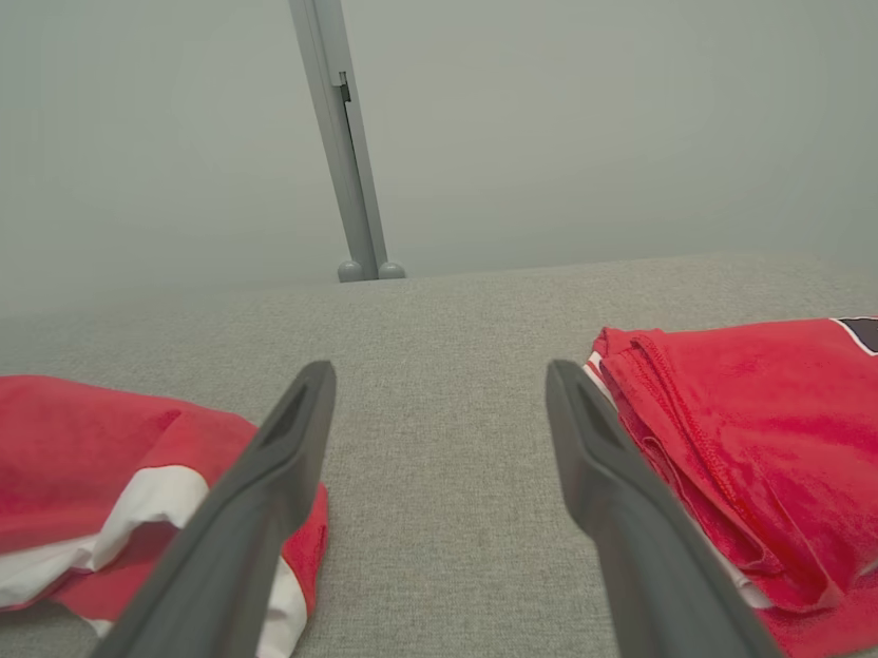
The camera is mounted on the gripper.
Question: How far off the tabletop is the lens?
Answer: 20.7 centimeters

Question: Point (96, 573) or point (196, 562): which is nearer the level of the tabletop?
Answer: point (96, 573)

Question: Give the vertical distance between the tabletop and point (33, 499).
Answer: 4.1 centimeters

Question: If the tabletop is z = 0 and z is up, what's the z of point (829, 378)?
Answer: 2.5 centimeters

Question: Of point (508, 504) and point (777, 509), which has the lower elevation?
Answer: point (508, 504)

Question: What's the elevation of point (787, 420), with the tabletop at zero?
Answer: 2.4 centimeters

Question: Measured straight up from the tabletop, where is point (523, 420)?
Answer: 0.0 centimeters

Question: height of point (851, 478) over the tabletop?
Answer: 3.0 centimeters

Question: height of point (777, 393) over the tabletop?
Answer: 2.5 centimeters

